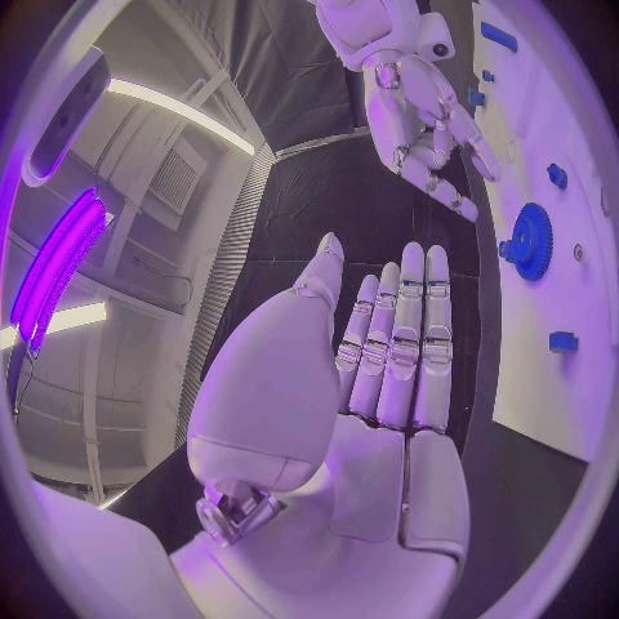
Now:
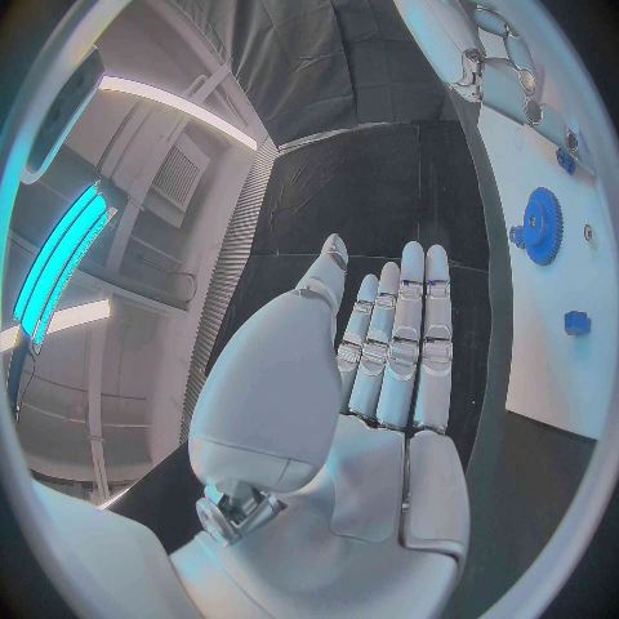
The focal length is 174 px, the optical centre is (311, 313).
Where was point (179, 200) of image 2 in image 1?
[177, 203]
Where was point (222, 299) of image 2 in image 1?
[218, 304]
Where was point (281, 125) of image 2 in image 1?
[279, 131]
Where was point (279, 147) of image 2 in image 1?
[276, 153]
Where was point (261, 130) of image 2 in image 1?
[258, 136]
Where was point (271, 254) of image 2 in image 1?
[267, 260]
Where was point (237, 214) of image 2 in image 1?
[234, 219]
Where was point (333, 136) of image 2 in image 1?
[330, 143]
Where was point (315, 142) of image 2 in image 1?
[312, 148]
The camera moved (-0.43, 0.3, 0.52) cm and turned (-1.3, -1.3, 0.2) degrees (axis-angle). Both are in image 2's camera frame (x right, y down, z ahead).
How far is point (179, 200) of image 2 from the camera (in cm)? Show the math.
In image 1: (177, 203)
Lens distortion: too large to triangulate
Depth by eye ~ 131.3 cm
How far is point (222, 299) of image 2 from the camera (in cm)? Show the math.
In image 1: (218, 304)
Lens distortion: too large to triangulate
Depth by eye ~ 116.1 cm
